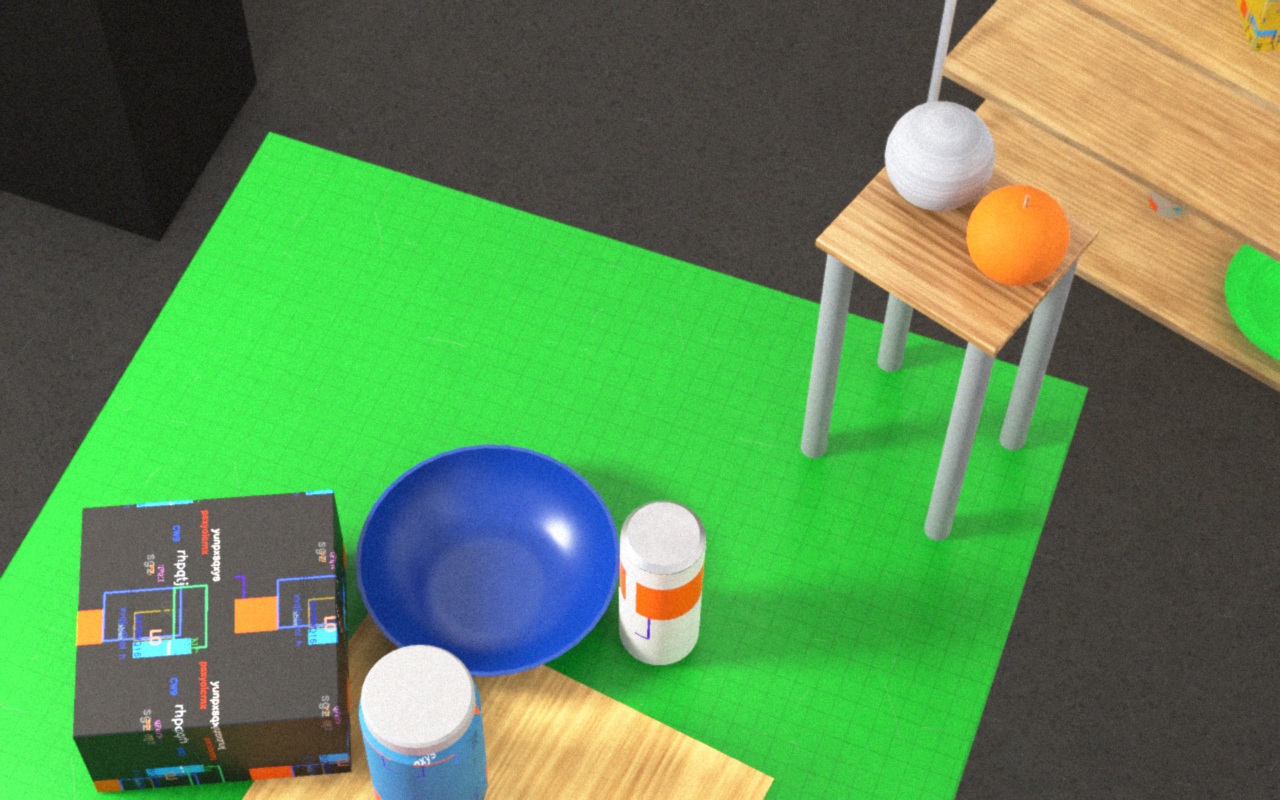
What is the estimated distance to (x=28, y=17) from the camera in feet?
8.35

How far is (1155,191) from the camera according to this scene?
263.4cm

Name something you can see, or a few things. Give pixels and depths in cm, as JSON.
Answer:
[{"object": "ball", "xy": [940, 156], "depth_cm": 138.4}, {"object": "bowl", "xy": [489, 558], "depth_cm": 157.2}]

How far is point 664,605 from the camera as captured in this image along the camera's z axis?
4.790 feet

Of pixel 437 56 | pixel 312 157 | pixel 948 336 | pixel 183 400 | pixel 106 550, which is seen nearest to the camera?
pixel 106 550

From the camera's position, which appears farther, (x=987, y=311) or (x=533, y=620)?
(x=533, y=620)

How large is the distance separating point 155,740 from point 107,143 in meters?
1.41

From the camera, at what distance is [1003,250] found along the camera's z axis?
1.37 metres

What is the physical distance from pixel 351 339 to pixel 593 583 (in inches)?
10.84

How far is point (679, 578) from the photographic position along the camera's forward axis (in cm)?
143.4

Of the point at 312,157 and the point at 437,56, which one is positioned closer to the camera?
the point at 312,157

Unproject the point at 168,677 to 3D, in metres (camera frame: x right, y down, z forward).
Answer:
(-0.291, 0.171, 1.431)

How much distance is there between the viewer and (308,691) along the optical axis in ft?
4.68

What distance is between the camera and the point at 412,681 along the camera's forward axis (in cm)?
138.0

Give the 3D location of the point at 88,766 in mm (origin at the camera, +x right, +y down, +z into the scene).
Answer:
(-344, 228, 1446)

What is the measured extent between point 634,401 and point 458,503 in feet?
0.50

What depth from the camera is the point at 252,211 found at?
1.74 metres

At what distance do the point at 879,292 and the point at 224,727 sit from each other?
5.036 feet
